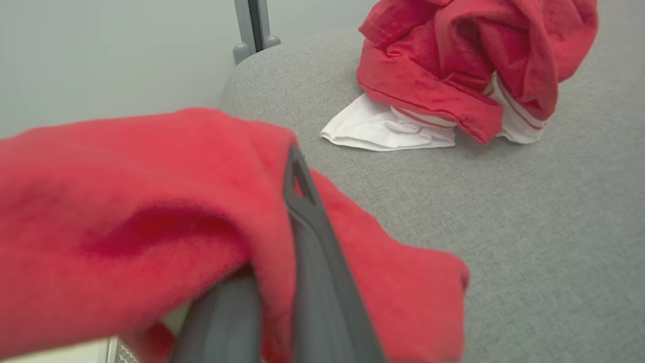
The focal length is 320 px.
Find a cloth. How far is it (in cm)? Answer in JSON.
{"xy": [469, 23], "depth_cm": 22.6}
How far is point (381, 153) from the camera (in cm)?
27.0
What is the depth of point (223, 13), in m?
0.726
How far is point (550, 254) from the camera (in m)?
0.191
